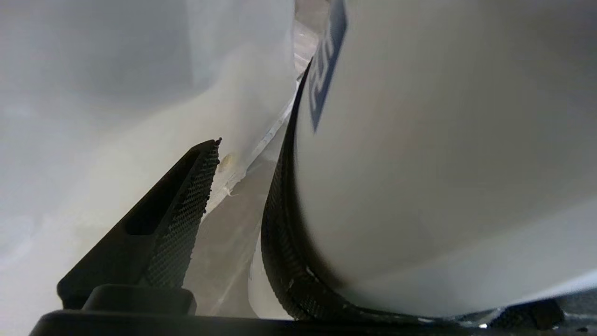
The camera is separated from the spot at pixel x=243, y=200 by 28 cm.
